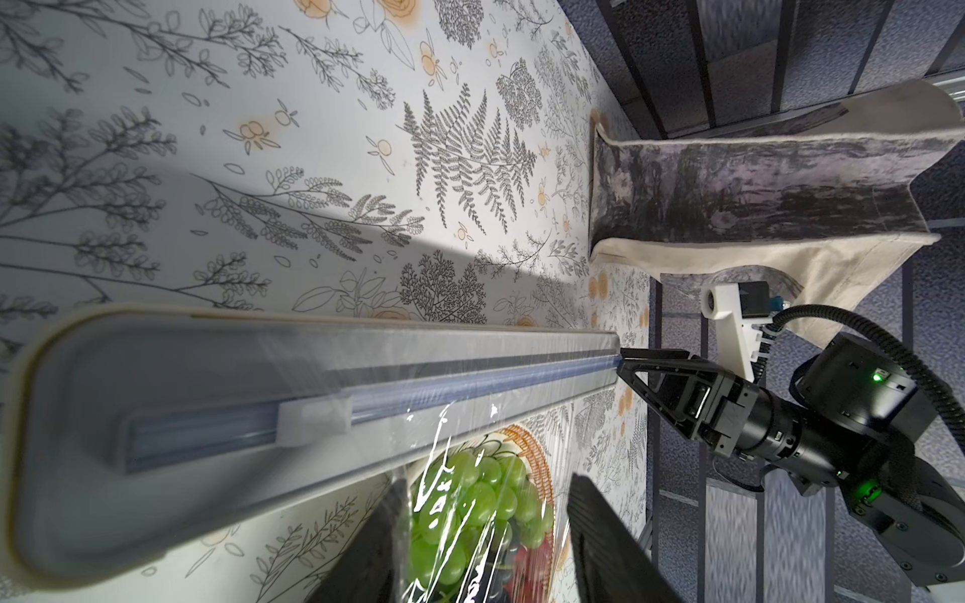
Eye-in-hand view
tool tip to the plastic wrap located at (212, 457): 0.070 meters
